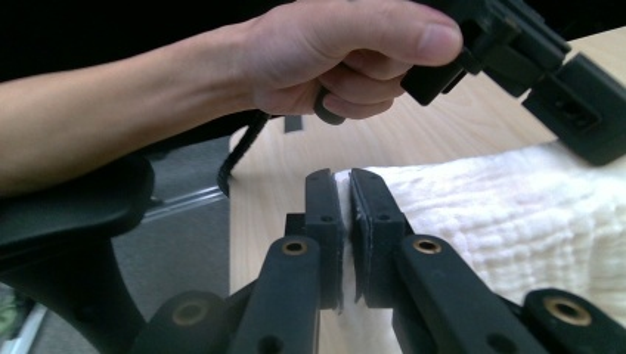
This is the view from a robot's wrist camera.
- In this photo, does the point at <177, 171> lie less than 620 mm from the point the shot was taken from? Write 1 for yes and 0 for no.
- 0
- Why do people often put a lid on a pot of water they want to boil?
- To trap heat so it boils faster
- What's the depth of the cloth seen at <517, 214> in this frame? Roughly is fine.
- 118 mm
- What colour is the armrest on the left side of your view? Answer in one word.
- Black
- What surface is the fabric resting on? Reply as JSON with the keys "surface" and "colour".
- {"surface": "table", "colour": "light wood"}
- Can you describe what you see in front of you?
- My black gripper jaws are closed near the edge of a white, textured cloth lying on a light wooden table. Above it, a person's arm reaches in from the left, with the hand holding a black device. A black armrest and a grey floor are visible at the left.
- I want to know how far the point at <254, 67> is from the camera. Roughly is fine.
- 165 mm
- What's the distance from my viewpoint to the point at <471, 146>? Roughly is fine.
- 281 mm
